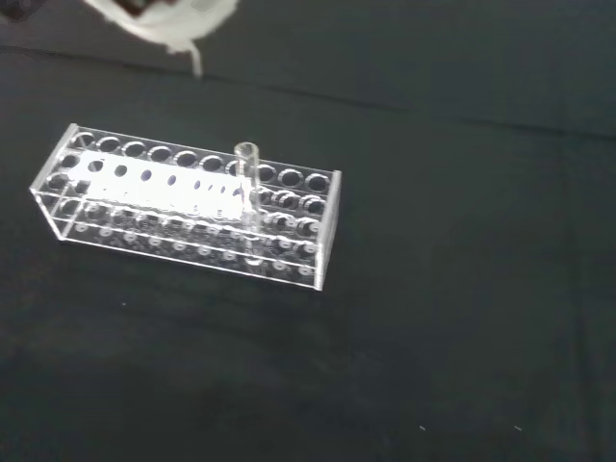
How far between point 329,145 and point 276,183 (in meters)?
0.082

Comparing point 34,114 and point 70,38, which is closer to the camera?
point 34,114

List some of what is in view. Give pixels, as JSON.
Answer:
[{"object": "clear test tube", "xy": [246, 184]}, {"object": "clear rack", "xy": [184, 206]}]

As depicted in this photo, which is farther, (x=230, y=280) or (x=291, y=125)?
(x=291, y=125)

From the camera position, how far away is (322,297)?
0.533m

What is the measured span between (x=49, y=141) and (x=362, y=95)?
0.350 metres

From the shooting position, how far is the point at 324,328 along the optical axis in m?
0.515

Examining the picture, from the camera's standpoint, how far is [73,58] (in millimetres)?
712

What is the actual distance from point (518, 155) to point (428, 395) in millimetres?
301

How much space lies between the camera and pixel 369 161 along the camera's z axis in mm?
633

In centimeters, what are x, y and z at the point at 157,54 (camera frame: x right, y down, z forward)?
(-18.7, -21.7, 72.3)

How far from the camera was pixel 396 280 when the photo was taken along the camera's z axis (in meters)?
0.546

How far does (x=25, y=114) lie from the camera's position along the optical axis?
2.145ft

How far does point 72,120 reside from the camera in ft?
2.135

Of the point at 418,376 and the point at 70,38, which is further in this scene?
the point at 70,38

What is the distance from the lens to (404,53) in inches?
29.24

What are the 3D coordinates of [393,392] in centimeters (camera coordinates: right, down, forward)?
(6.7, 13.2, 48.3)

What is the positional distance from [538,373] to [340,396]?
16.9cm
